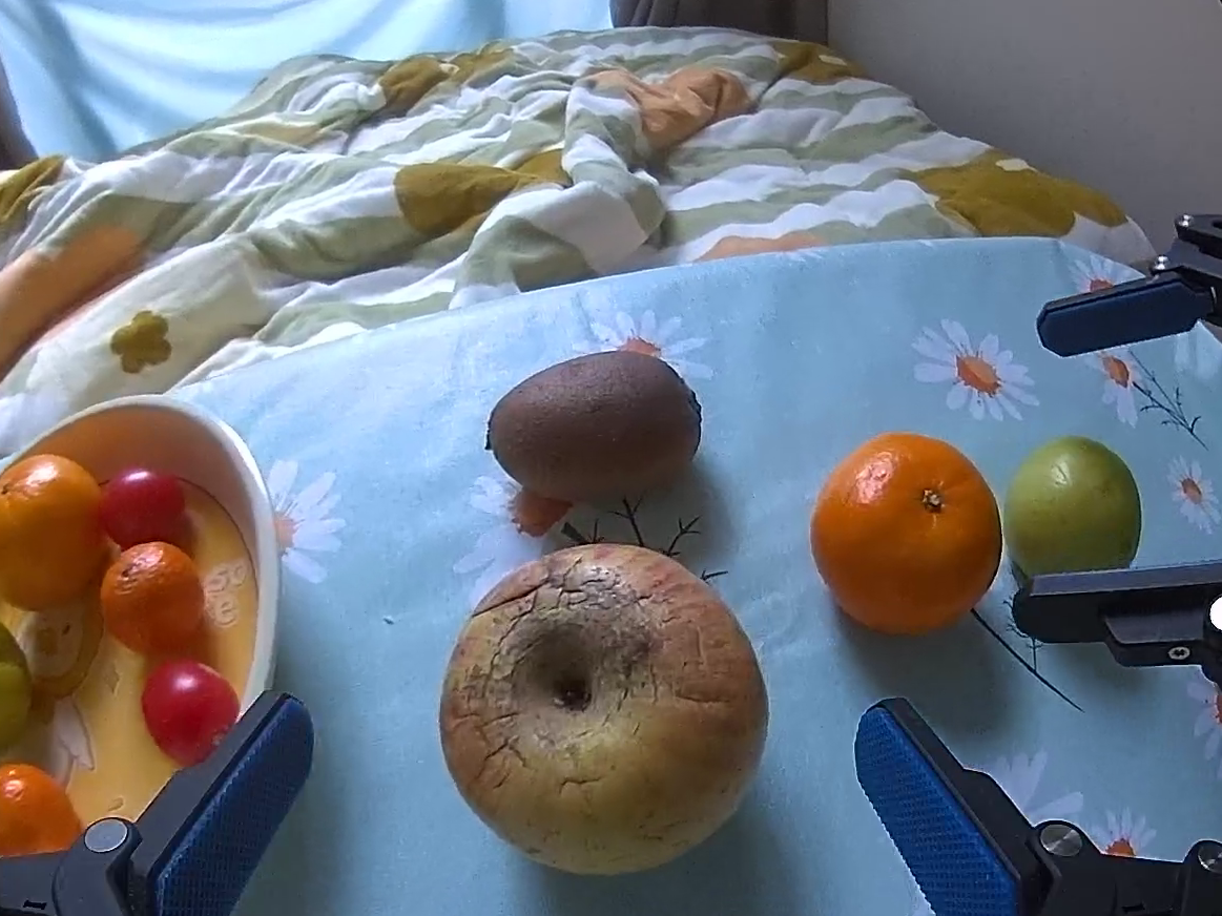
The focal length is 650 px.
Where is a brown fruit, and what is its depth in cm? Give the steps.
Pixel: (605, 423)
Opposite edges: (488, 438), (700, 415)
Span in the image = √((700 - 488)² + (438 - 415)²) = 213 px
Real span ≈ 6.6 cm
Depth = focal length × real span / span in the image = 650 × 6.6 / 213 = 20.1 cm
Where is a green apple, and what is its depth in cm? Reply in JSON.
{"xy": [1073, 500], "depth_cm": 15.6}
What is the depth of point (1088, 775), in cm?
14.9
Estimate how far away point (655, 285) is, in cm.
27.0
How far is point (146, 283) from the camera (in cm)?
52.9
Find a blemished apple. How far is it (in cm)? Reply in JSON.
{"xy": [605, 694], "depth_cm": 12.1}
